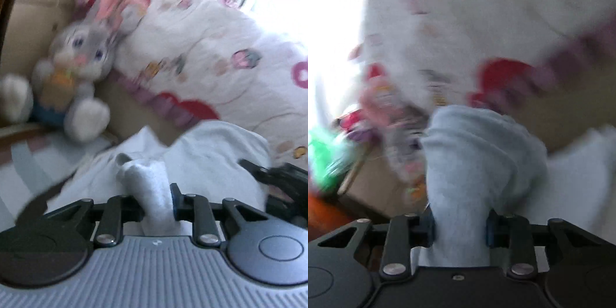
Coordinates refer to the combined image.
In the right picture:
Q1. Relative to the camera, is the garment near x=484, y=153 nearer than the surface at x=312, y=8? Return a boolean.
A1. True

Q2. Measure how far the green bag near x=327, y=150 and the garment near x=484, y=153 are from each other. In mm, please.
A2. About 704mm

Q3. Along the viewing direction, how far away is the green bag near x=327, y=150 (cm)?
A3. About 64.3cm

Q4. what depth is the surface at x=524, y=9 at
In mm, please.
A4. About 205mm

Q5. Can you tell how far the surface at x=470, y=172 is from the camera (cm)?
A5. About 11.2cm

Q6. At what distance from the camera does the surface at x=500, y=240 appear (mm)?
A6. About 91mm

